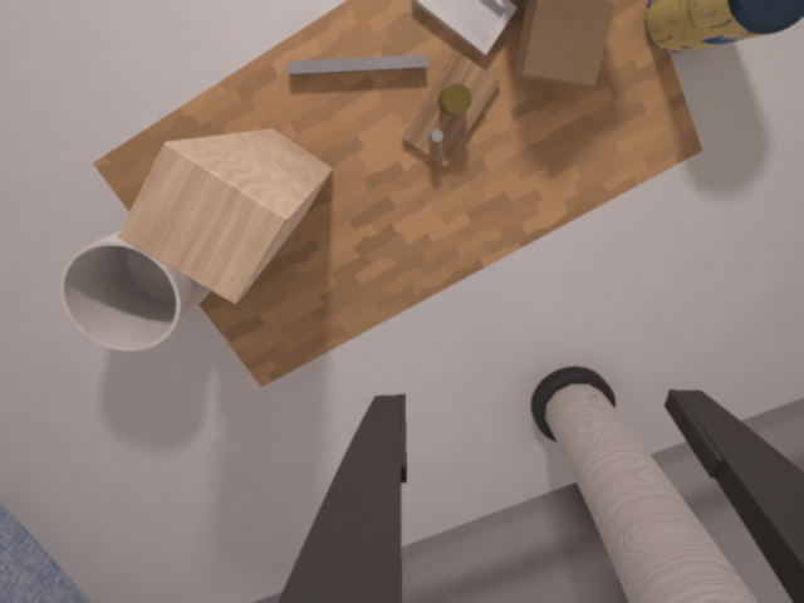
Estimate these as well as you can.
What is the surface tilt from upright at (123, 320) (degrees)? about 0°
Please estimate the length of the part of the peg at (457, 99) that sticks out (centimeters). about 4.0cm
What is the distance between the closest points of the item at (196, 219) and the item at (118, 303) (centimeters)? about 6.5cm
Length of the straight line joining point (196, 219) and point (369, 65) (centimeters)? about 26.3cm
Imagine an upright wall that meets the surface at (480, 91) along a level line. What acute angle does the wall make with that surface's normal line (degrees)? about 0°
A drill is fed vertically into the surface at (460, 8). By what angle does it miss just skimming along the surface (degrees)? about 90°
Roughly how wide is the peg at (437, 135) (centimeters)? about 1.0cm
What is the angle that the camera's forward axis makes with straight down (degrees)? about 20°
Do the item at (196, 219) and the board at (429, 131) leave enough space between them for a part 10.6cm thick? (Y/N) N
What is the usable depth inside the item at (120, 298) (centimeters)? about 10.6cm
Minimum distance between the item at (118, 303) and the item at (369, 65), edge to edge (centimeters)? about 16.6cm
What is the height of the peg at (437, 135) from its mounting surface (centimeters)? about 3.2cm
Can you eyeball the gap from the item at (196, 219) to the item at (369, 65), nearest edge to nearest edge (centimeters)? about 4.9cm
